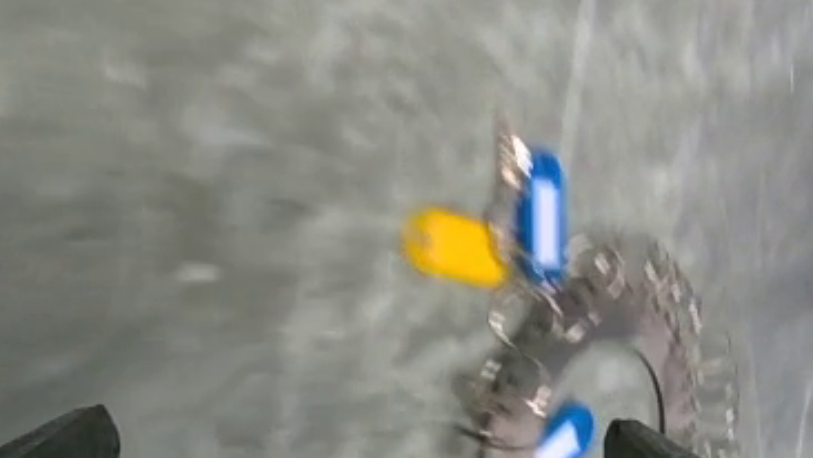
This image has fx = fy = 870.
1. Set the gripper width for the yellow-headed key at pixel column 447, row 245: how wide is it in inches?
0.9 inches
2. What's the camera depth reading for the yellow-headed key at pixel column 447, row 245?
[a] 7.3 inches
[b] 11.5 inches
b
